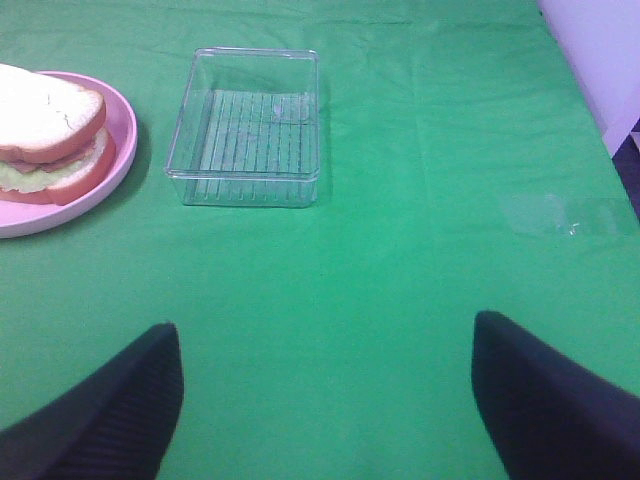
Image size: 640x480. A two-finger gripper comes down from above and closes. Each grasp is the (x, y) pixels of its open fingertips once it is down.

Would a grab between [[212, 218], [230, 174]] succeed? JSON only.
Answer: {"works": true}

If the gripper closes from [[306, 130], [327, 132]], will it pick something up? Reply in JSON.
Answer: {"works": true}

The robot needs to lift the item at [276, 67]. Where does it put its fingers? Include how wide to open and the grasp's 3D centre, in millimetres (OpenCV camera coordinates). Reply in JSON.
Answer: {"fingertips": [[172, 114], [205, 118]], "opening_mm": 35, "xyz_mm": [-136, -111, 524]}

